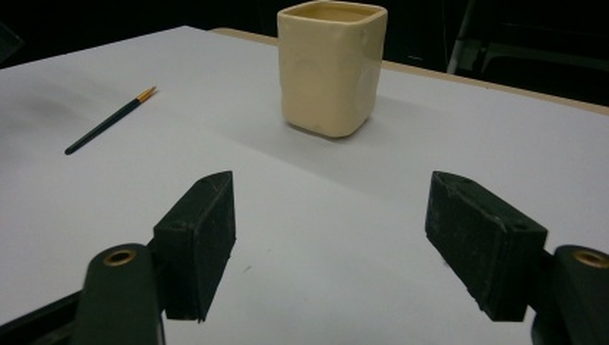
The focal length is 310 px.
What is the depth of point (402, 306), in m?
0.177
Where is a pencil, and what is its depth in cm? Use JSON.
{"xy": [129, 107], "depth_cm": 36.5}
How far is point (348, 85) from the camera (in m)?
0.274
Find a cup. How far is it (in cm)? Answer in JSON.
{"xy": [331, 32], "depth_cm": 24.8}
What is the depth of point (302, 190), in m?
0.256
